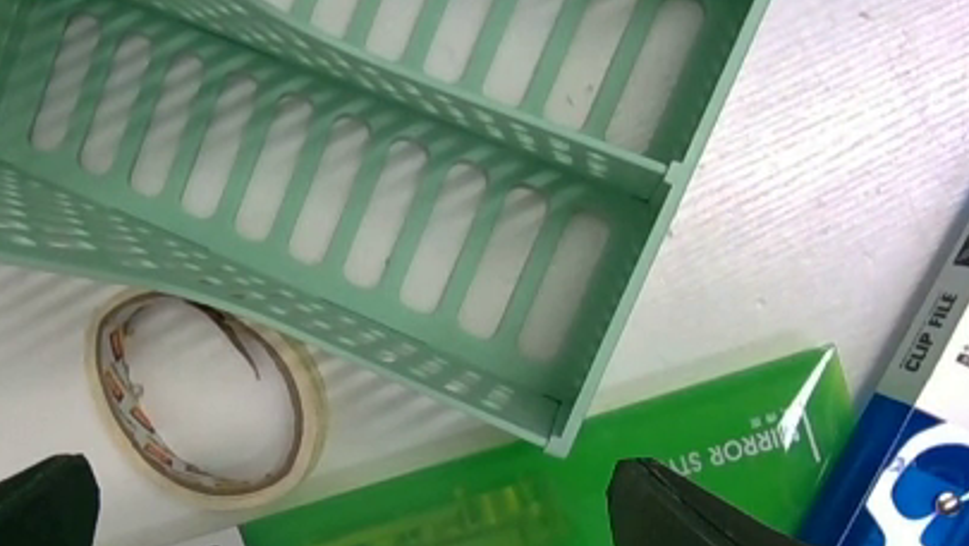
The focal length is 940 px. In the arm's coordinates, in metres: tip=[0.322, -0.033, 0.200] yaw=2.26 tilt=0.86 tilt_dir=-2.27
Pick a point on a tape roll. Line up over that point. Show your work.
Tape roll: pixel (214, 492)
Going straight down, the gripper lands at: (457, 411)
Gap right in the picture ~ -0.107 m
Gap up in the picture ~ -0.039 m
Picture right, in the arm's axes = (cos(yaw), sin(yaw)) = (cos(2.26), sin(2.26)) = (-0.636, 0.772)
Picture up, in the arm's axes = (-sin(yaw), cos(yaw)) = (-0.772, -0.636)
Move = gap right * picture right + gap up * picture up = -0.107 * (-0.636, 0.772) + (-0.039) * (-0.772, -0.636) = (0.098, -0.058) m
Target = tip + move = (0.322, -0.033) + (0.098, -0.058) = (0.420, -0.091) m
Distance to move = sqrt(0.098**2 + (-0.058)**2) = 0.114 m
Lined up before moving (within 0.02 m)? 0.114 >= 0.02, so no
